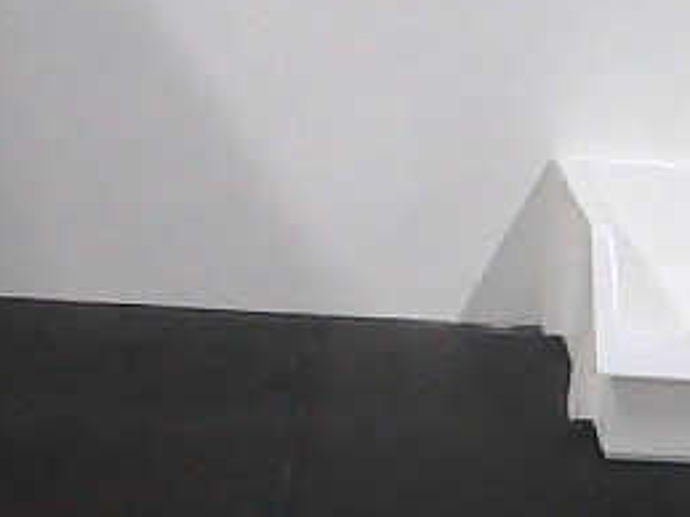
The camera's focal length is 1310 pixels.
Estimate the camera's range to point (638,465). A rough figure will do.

65 centimetres

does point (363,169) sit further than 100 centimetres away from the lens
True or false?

false

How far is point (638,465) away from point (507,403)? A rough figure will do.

9 centimetres

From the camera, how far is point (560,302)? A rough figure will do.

80 centimetres

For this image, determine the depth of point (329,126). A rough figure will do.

83 centimetres

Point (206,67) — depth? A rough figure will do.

82 centimetres

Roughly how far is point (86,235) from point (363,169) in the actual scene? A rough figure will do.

18 centimetres

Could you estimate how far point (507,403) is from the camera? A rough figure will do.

72 centimetres

